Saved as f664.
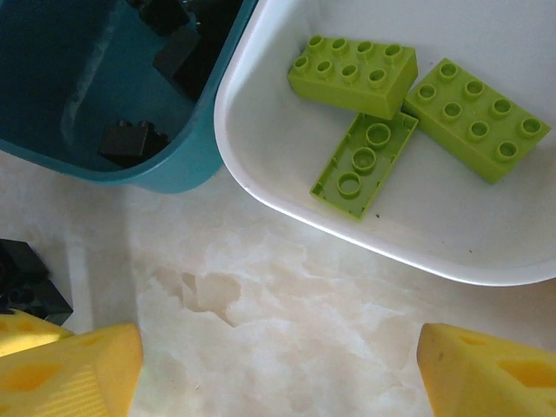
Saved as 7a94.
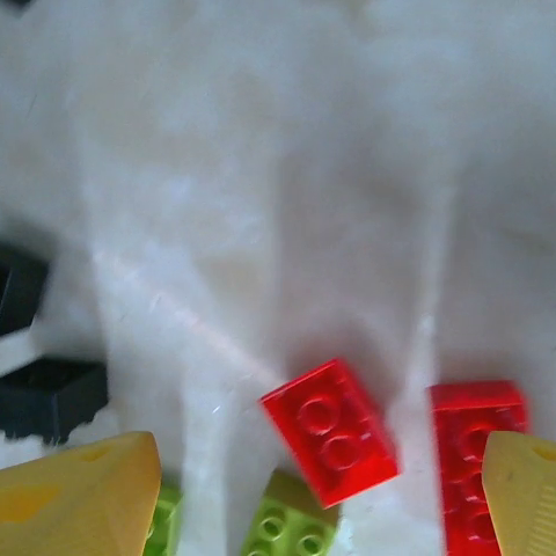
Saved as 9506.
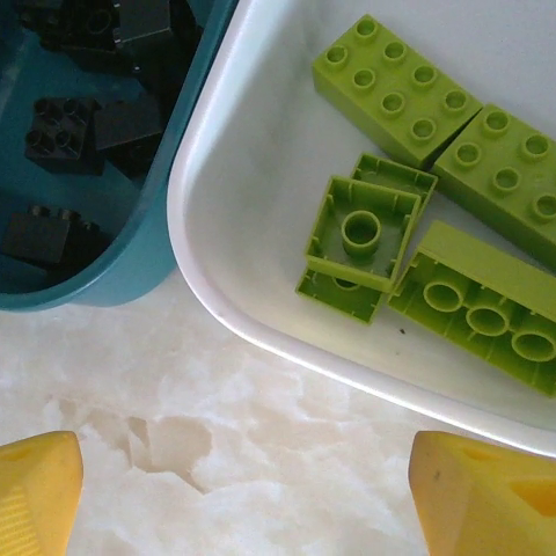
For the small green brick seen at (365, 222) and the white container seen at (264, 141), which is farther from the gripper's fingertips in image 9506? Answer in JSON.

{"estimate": "white container"}

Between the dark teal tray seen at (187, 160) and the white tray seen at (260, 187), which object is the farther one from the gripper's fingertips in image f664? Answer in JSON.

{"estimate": "dark teal tray"}

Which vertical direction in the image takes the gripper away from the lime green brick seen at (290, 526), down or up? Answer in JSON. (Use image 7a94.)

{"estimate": "up"}

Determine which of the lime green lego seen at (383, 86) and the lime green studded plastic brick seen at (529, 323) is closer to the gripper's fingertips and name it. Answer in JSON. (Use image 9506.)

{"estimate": "lime green studded plastic brick"}

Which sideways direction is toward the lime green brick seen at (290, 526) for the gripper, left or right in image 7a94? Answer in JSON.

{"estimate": "left"}

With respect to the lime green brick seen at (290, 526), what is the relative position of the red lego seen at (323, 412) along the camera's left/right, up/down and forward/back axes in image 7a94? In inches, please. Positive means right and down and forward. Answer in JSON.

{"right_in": 0.5, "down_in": -1.8, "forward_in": -0.4}

